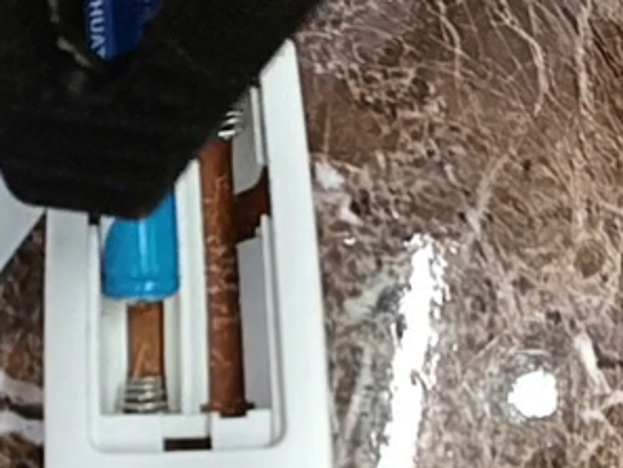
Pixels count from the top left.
Work out how much farther the surface at (550, 445) lies from the camera than the surface at (177, 261) does. Measure in centimetres.
=> 2.4 cm
Determine whether the surface at (271, 326) or the surface at (619, 303) is closer to the camera.
=> The surface at (271, 326)
i need the depth for the surface at (439, 252)
Measure in centimetres.
=> 12.3 cm
Is the camera closer to the surface at (49, 160) than to the surface at (454, 464)? Write 1 for yes and 0 for no.
=> 1
